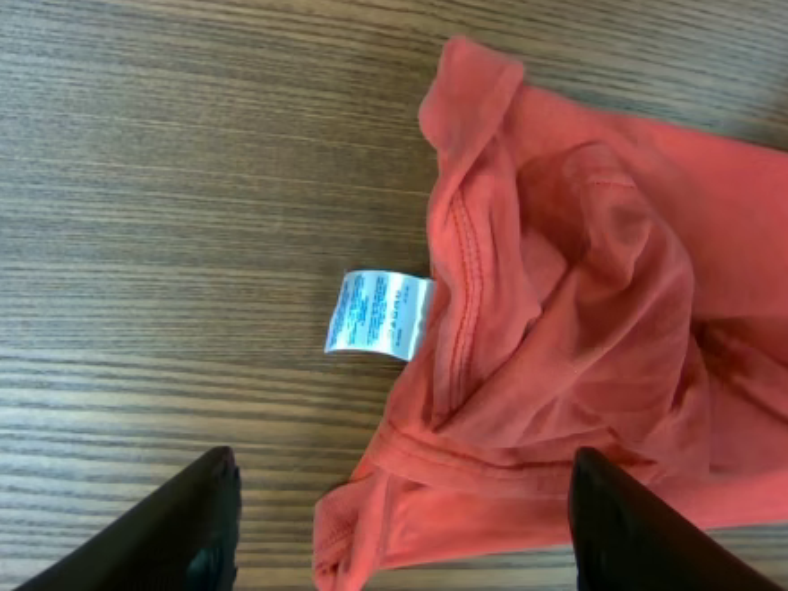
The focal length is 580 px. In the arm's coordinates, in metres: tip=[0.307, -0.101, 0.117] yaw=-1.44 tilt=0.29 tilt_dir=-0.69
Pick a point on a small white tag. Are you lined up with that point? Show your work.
Small white tag: at (385, 298)
Spot straight below the gripper: (332, 273)
Gap right in the picture: about 0.019 m
Gap up in the picture: about -0.009 m
Picture right, in the arm's axes = (cos(yaw), sin(yaw)) = (cos(-1.44), sin(-1.44)) = (0.130, -0.991)
Picture up, in the arm's axes = (-sin(yaw), cos(yaw)) = (0.991, 0.130)
Move = gap right * picture right + gap up * picture up = 0.019 * (0.130, -0.991) + (-0.009) * (0.991, 0.130) = (-0.006, -0.020) m
New position = tip + move = (0.307, -0.101) + (-0.006, -0.020) = (0.301, -0.121) m
Distance to move = sqrt((-0.006)^2 + (-0.020)^2) = 0.021 m
Lined up (within 0.02 m)? 0.021 >= 0.02, so no
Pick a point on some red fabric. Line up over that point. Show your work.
Red fabric: at (704, 316)
Spot straight below the gripper: (332, 273)
Gap right in the picture: about 0.152 m
Gap up in the picture: about -0.022 m
Picture right, in the arm's axes = (cos(yaw), sin(yaw)) = (cos(-1.44), sin(-1.44)) = (0.130, -0.991)
Picture up, in the arm's axes = (-sin(yaw), cos(yaw)) = (0.991, 0.130)
Move = gap right * picture right + gap up * picture up = 0.152 * (0.130, -0.991) + (-0.022) * (0.991, 0.130) = (-0.002, -0.153) m
New position = tip + move = (0.307, -0.101) + (-0.002, -0.153) = (0.305, -0.254) m
Distance to move = sqrt((-0.002)^2 + (-0.153)^2) = 0.153 m
Already lined up (within 0.02 m)? 0.153 >= 0.02, so no
